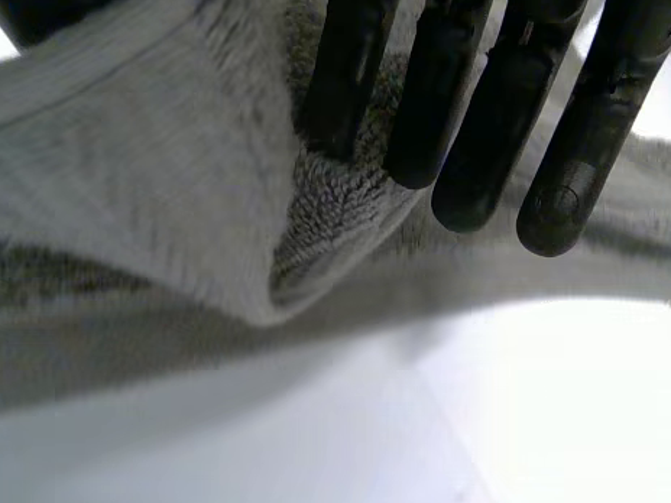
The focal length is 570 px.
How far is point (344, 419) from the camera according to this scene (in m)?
0.145

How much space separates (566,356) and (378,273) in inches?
3.52

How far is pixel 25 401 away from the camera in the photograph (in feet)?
0.364

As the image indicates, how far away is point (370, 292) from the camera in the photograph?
170 millimetres

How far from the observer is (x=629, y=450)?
204 millimetres

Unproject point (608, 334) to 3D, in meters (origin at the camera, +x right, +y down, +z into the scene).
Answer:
(0.115, 0.035, 0.233)

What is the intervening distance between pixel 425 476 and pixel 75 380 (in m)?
0.089

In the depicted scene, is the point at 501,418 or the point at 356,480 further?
the point at 501,418

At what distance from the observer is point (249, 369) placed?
13.6 centimetres

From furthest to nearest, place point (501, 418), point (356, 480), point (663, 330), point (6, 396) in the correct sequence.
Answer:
point (663, 330), point (501, 418), point (356, 480), point (6, 396)

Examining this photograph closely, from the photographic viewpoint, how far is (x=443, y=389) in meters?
0.169

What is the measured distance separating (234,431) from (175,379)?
0.017 m

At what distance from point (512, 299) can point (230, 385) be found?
0.115m

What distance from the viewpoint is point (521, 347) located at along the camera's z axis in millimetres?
198

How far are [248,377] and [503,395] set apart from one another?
3.55 inches

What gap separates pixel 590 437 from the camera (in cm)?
19.6

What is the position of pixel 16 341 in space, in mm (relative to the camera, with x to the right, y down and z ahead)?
(-62, 18, 115)

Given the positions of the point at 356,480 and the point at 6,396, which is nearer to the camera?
the point at 6,396

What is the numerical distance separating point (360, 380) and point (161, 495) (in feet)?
0.191

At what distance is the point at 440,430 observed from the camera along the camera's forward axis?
0.160 metres

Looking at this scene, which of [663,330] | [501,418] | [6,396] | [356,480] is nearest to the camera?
[6,396]

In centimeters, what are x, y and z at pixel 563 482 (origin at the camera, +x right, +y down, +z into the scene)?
(7.3, 7.4, 17.8)

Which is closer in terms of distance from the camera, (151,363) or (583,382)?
(151,363)
